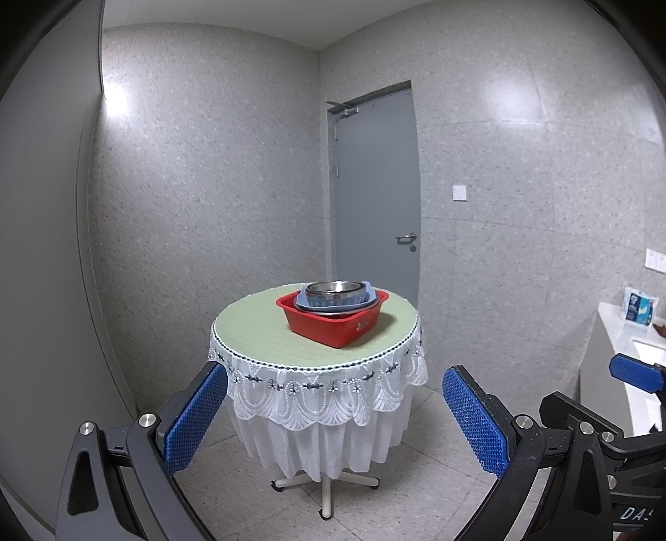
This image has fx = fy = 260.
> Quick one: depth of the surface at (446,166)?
Its depth is about 135.8 centimetres.
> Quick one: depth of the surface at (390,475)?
Its depth is about 105.4 centimetres.
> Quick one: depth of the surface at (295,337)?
Its depth is about 63.2 centimetres.
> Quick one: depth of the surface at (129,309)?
Its depth is about 128.0 centimetres.
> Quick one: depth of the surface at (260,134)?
Its depth is about 167.7 centimetres.
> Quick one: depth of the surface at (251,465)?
Its depth is about 110.6 centimetres.
